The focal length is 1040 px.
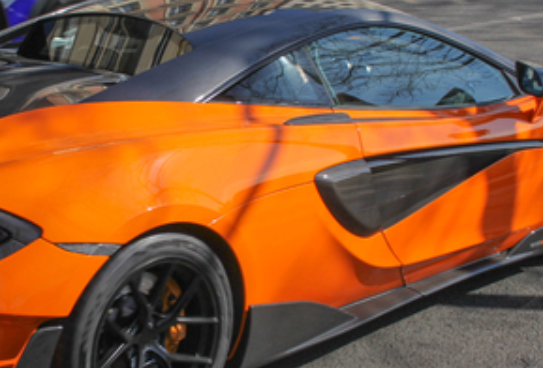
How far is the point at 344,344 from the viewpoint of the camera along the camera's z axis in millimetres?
3959

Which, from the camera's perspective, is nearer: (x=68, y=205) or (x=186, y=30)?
(x=68, y=205)

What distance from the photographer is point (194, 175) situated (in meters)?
3.07

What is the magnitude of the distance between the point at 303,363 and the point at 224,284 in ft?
2.45

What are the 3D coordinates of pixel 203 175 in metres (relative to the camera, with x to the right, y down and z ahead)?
(-0.20, -0.03, 3.10)

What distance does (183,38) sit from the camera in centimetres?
362

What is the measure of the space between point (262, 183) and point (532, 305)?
5.34 feet

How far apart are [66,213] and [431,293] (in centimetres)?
183

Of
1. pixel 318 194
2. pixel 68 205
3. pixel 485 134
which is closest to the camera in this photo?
pixel 68 205

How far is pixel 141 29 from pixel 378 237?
1139mm

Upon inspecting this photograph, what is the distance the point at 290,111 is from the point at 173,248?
76 cm

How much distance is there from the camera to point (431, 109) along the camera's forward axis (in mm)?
4013

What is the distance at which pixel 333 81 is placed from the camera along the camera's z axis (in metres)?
3.74

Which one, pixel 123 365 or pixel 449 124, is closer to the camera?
pixel 123 365

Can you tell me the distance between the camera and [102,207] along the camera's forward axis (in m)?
2.83

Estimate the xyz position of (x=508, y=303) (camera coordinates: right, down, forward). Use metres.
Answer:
(0.96, 0.49, 4.38)

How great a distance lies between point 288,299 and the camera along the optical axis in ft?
11.2

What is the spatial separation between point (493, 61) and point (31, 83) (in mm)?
1947

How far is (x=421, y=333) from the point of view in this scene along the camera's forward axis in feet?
13.3

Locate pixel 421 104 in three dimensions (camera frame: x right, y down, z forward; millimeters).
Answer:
(563, -302, 3999)

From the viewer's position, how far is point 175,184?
9.87 feet

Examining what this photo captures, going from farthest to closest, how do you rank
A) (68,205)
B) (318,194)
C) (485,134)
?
1. (485,134)
2. (318,194)
3. (68,205)
